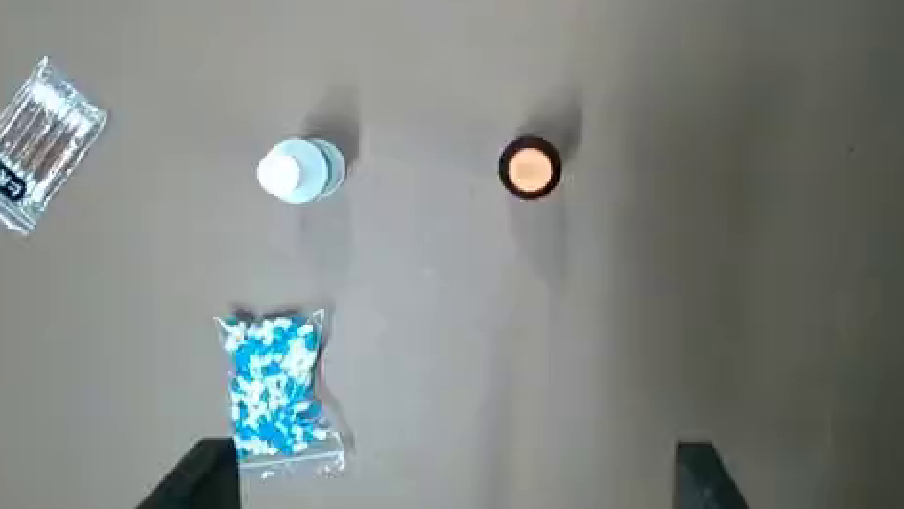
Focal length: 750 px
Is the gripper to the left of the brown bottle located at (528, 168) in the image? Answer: yes
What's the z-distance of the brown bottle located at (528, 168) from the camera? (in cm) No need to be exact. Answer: about 50 centimeters
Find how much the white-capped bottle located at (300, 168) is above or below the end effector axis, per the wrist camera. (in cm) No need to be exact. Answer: 4 centimeters up
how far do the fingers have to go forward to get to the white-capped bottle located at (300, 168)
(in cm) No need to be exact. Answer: about 36 centimeters
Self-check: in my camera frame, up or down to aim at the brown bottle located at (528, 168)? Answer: up
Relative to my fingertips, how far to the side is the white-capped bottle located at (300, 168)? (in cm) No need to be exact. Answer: 13 centimeters left
